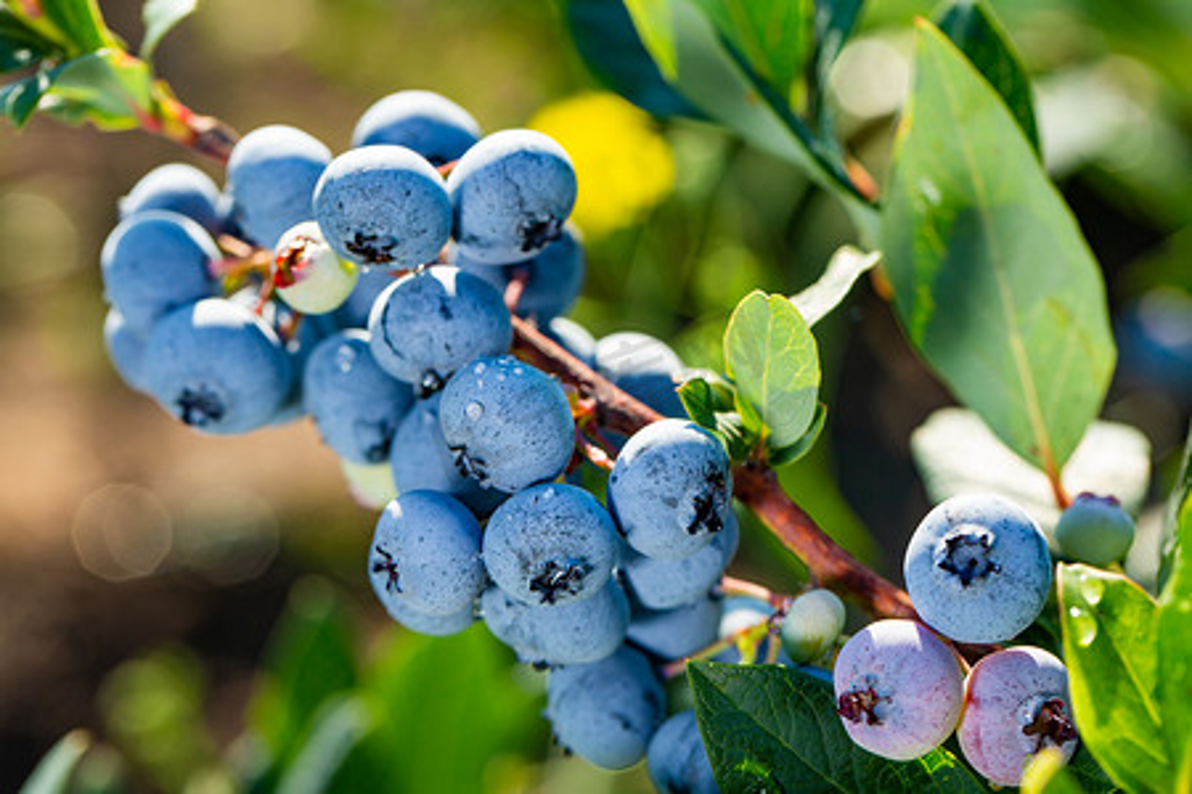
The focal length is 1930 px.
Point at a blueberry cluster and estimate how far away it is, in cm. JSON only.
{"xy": [965, 607], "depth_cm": 19.4}
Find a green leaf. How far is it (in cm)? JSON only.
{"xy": [994, 265], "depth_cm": 23.8}
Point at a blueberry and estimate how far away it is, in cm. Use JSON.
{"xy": [978, 570], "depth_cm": 19.4}
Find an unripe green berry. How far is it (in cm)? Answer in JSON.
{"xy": [1095, 530], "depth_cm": 22.7}
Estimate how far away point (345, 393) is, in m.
0.223
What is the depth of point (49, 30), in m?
0.235
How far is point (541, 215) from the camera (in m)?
0.212
